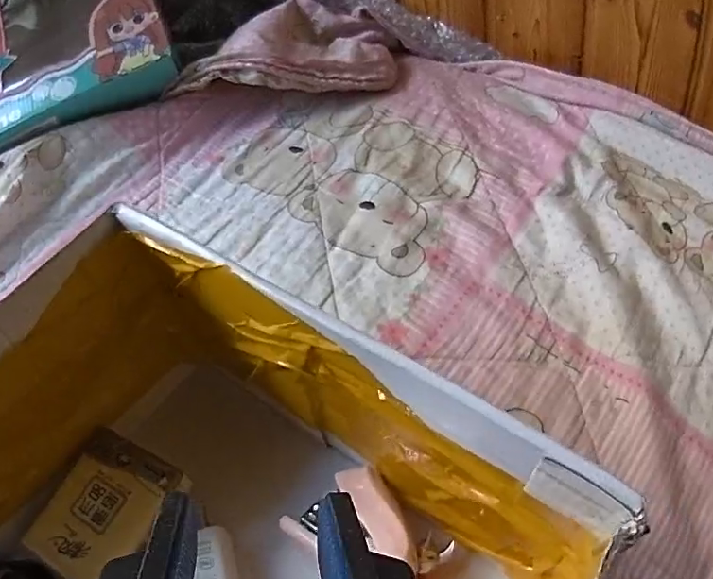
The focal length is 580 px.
Please estimate how far the tan tissue pack at pixel column 93, row 507 lies from the white foam box at pixel column 446, row 410. Measure in metres. Around 0.177 meters, point to point.
Please estimate how far the crumpled cloth at pixel column 305, row 54 lies from the pink bear-print quilt at pixel column 682, row 299. Measure in metres. Around 0.344 meters, point to point.
Please estimate how far the pink stapler at pixel column 385, row 518 lies from the surface at column 673, row 425. Measure in metres. Around 0.162 meters, point to point.
Please estimate how far the surface at column 341, row 287 lies from the surface at column 503, row 438. Measure in metres. Around 0.201 meters, point to point.
Please estimate how far the surface at column 103, row 35 lies from the surface at column 91, row 508. Measure in metres. Around 0.391 meters, point to point.
